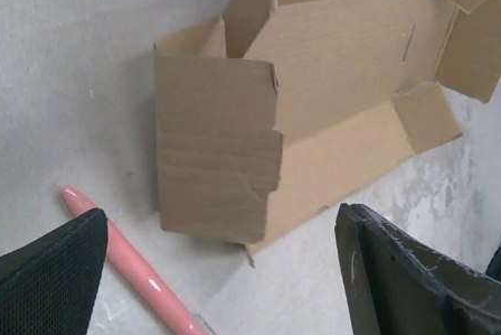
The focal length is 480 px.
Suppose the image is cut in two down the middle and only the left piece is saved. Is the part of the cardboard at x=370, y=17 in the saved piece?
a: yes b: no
b: no
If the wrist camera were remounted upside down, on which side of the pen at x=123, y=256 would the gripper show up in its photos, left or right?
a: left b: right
a: left
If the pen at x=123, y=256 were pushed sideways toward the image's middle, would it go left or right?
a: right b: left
a: right
